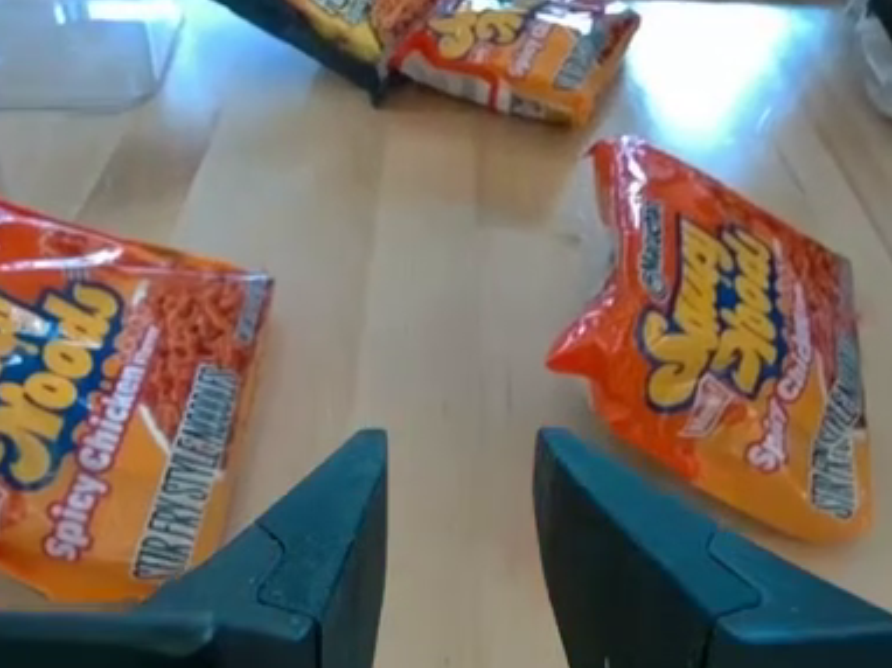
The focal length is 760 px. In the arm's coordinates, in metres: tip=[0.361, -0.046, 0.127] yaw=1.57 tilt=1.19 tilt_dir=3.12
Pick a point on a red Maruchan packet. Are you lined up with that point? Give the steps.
Red Maruchan packet: pixel (517, 45)
Where the gripper would land if lowered straight down: below the picture
Error right in the picture ≈ 0.061 m
Error up in the picture ≈ 0.327 m
Picture right, in the arm's axes = (cos(yaw), sin(yaw)) = (cos(1.57), sin(1.57)) = (0.001, 1.000)
Picture up, in the arm's axes = (-sin(yaw), cos(yaw)) = (-1.000, 0.001)
Move = error right × picture right + error up × picture up = 0.061 × (0.001, 1.000) + 0.327 × (-1.000, 0.001) = (-0.327, 0.061) m
Goal = tip + move = (0.361, -0.046) + (-0.327, 0.061) = (0.034, 0.015) m
Length of the move = √((-0.327)² + 0.061²) = 0.333 m
Lined up (within 0.02 m)? 0.333 ≥ 0.02, so no
